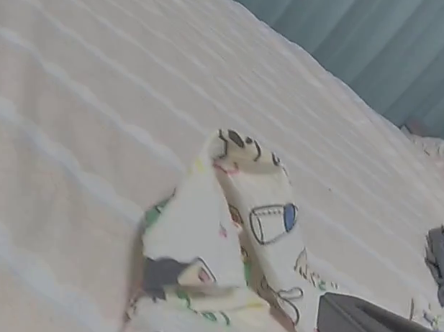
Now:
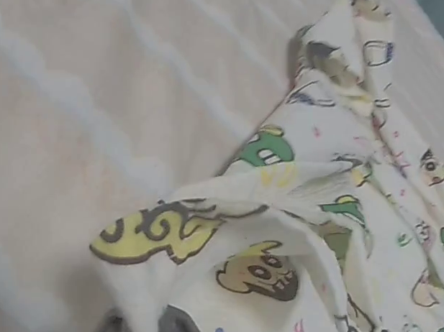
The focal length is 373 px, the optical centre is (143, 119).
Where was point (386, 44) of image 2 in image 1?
[283, 208]
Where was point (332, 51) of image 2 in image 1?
[183, 269]
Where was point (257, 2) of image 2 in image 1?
[80, 177]
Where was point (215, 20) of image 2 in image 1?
out of view
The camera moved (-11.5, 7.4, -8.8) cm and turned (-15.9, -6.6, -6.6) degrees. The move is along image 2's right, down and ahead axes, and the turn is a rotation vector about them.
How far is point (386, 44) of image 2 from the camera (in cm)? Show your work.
In image 1: (283, 208)
Lens distortion: too large to triangulate
Estimated depth ≈ 30.2 cm
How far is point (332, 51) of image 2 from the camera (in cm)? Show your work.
In image 1: (183, 269)
Lens distortion: too large to triangulate
Estimated depth ≈ 26.7 cm
